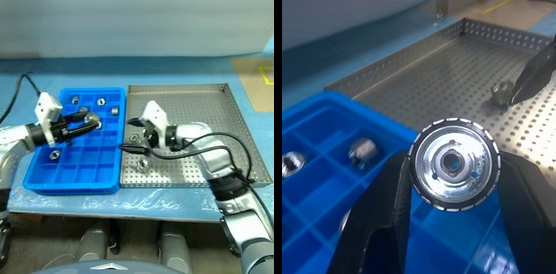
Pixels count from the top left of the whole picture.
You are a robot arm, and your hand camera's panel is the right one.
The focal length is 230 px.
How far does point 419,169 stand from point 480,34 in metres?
0.525

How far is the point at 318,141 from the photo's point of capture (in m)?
0.269

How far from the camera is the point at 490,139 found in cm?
9.5

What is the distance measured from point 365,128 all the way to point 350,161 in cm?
3.9

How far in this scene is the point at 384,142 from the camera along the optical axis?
237mm

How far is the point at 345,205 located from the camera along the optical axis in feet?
0.628

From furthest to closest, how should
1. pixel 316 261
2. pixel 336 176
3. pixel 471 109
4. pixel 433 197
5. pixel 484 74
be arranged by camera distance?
pixel 484 74
pixel 471 109
pixel 336 176
pixel 316 261
pixel 433 197

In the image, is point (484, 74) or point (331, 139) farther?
point (484, 74)

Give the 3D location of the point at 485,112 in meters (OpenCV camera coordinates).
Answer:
(0.100, -0.036, 0.331)

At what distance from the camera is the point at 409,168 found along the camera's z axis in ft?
0.318

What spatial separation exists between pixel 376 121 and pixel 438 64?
0.869ft

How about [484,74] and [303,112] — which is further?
[484,74]

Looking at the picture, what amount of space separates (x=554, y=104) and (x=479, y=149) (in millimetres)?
315

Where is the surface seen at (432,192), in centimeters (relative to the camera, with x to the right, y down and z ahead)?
(0.6, 2.4, 9.8)

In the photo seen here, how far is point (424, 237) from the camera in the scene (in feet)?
0.566

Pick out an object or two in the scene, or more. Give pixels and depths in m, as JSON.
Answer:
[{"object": "metal roller", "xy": [455, 164], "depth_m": 0.101}]

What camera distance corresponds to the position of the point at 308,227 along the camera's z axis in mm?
171

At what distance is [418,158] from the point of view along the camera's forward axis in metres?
0.100
